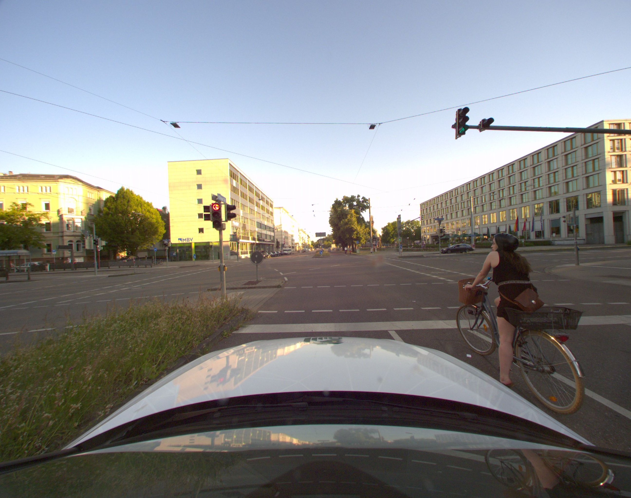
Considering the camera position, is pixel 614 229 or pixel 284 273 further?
pixel 614 229

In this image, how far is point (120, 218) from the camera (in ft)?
145

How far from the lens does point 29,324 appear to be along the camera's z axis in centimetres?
620

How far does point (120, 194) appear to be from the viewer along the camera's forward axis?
46.9m

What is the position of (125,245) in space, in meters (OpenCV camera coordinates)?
(-39.10, -0.31, 47.45)

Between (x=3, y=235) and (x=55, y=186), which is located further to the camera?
(x=55, y=186)

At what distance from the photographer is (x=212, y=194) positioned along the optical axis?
783cm

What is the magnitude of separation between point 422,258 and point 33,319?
81.6ft

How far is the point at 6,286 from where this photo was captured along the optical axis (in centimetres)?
1675

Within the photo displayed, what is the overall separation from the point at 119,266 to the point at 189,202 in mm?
25418

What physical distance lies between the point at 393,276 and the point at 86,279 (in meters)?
22.9

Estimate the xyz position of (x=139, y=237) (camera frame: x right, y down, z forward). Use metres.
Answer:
(-36.06, -1.95, 47.13)

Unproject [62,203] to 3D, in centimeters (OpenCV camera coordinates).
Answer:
(-4829, -818, 4424)

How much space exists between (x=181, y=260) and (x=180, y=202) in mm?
13970

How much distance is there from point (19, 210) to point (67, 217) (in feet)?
18.4

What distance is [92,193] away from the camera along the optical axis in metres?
49.6

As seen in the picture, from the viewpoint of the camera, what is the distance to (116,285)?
14.0 m

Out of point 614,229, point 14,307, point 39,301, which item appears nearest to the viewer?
point 14,307

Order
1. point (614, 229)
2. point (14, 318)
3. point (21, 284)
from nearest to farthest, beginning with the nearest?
point (14, 318) < point (21, 284) < point (614, 229)

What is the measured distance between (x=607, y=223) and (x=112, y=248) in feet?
306

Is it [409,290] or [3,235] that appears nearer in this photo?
[409,290]

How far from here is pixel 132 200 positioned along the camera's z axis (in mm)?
47879

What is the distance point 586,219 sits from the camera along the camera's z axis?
1870 inches
